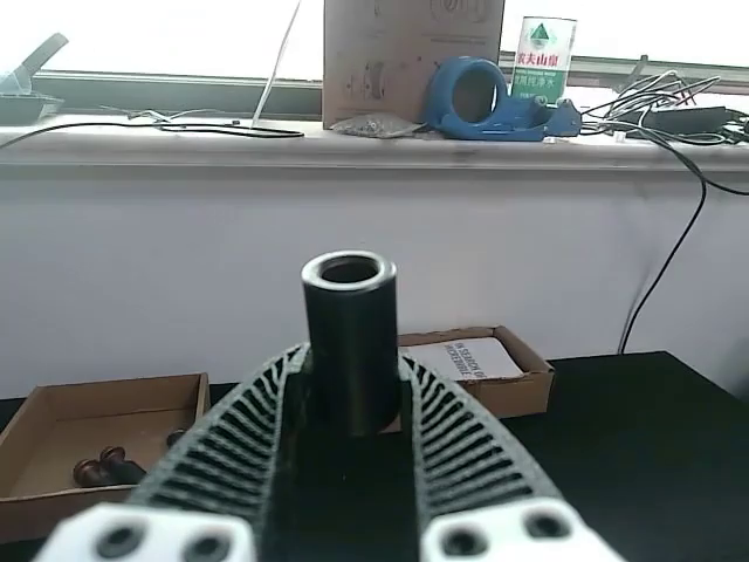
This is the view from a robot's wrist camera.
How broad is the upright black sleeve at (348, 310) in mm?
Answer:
roughly 19 mm
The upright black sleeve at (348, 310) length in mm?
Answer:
roughly 43 mm
